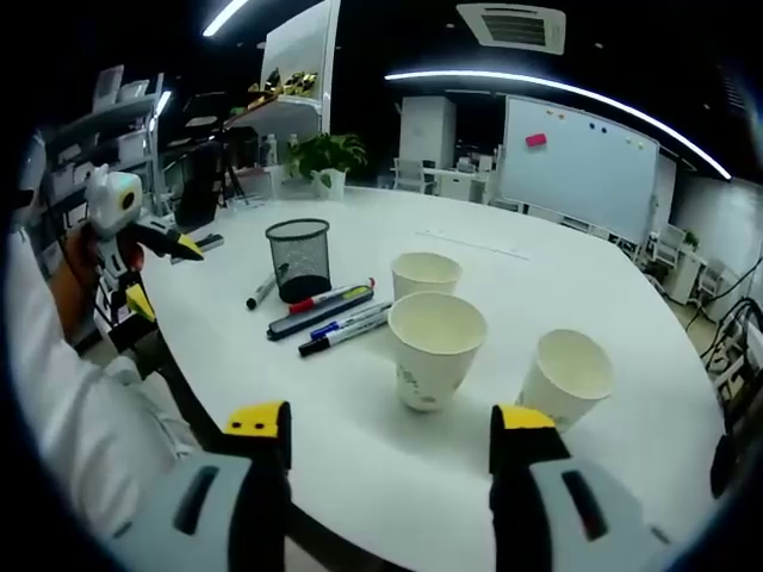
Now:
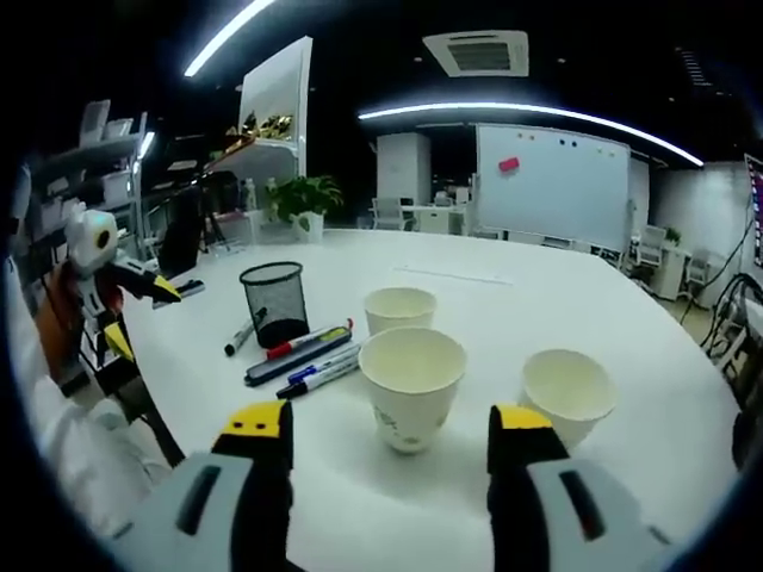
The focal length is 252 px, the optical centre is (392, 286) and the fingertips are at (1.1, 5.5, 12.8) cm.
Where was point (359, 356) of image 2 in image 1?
[385, 316]
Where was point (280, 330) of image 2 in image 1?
[303, 286]
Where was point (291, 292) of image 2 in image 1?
[317, 249]
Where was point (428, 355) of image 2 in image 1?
[452, 320]
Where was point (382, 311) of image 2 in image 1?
[409, 274]
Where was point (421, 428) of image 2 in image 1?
[439, 388]
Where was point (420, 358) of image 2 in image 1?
[444, 322]
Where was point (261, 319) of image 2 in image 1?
[283, 274]
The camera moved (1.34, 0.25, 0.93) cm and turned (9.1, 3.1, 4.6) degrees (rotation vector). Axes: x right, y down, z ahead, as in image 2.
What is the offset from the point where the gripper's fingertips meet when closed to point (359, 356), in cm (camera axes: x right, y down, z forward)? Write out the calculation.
Same point in image 1: (385, 316)
Lens distortion: too large to triangulate
Depth ≈ 16.1 cm
Right of the camera ≈ -2.2 cm
Down from the camera ≈ 4.6 cm
Offset = (right, down, depth) − fingertips = (-2.2, 4.6, 16.1) − (1.1, 5.5, 12.8) = (-3.3, -0.9, 3.3) cm
Between the fingers? no
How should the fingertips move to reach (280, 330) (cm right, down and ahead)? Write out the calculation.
Same point in image 1: (303, 286)
Lens distortion: small
With the camera's turn undone = (303, 286) rotated by (-9.1, -3.1, -4.6) degrees = (288, 335)
Shift in x = 288 − 280 = 8 px, too small to triangulate
Depth ≈ 30.1 cm
Right of the camera ≈ -14.5 cm
Down from the camera ≈ 5.7 cm
Offset = (right, down, depth) − fingertips = (-14.5, 5.7, 30.1) − (1.1, 5.5, 12.8) = (-15.6, 0.2, 17.3) cm
Between the fingers? no
